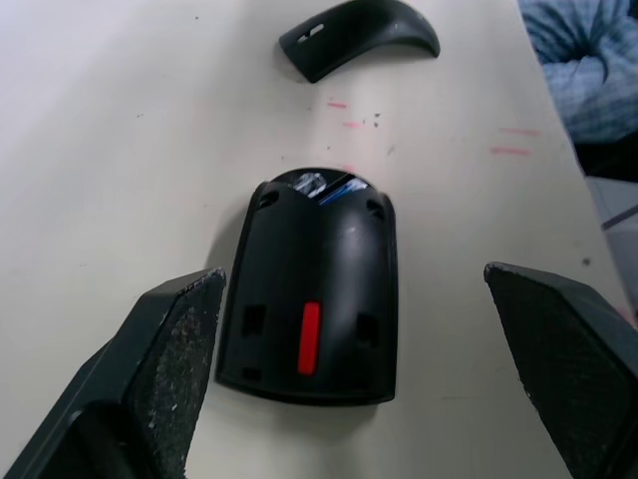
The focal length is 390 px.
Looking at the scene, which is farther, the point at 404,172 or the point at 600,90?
the point at 600,90

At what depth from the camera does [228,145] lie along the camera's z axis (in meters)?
0.210

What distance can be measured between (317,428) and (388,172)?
12.7 cm

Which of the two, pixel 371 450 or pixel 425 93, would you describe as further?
pixel 425 93

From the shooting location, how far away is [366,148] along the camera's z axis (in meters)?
0.213

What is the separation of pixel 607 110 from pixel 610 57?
114mm

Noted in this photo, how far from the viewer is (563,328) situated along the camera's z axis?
70 millimetres

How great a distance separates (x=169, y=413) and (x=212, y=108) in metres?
0.199

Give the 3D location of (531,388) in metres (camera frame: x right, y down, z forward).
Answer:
(0.044, 0.031, 0.080)

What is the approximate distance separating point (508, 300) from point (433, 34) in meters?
0.236

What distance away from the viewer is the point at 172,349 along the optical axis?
0.068 metres

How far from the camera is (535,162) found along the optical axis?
0.698ft

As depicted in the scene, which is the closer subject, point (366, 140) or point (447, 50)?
point (366, 140)

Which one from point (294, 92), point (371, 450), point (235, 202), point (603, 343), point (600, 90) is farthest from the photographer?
point (600, 90)

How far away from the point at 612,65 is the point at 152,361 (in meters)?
0.954

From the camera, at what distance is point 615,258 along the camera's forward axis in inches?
6.91

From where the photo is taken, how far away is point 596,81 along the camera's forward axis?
72.5 centimetres

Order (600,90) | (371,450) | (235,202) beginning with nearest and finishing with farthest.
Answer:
(371,450) → (235,202) → (600,90)

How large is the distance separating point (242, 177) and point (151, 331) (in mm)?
140

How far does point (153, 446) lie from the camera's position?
2.38 inches

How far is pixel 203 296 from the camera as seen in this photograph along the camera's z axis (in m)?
0.087

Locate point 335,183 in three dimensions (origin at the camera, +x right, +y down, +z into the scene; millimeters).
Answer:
(6, -23, 161)

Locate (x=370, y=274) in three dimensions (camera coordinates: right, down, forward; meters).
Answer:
(0.018, 0.013, 0.138)
